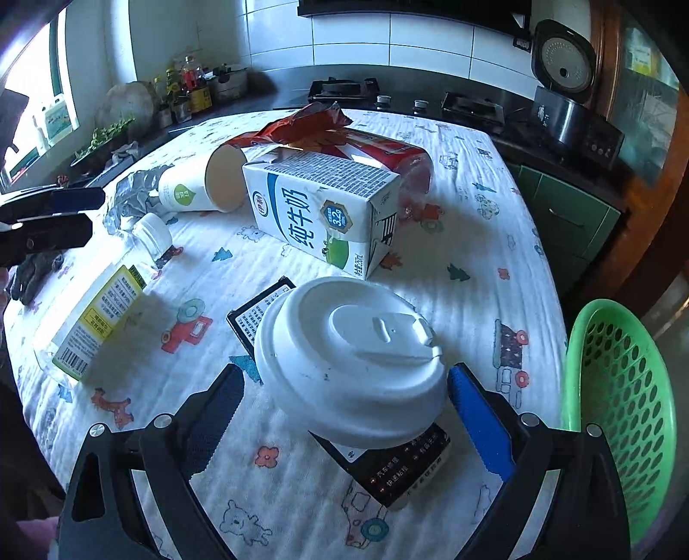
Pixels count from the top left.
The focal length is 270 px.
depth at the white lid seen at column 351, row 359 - 9.7 cm
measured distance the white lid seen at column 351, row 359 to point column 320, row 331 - 1.7 cm
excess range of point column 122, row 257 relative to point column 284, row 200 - 3.9 cm
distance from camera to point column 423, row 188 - 20.8 cm
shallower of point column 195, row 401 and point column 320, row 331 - point column 195, row 401
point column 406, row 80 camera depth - 79.5 cm
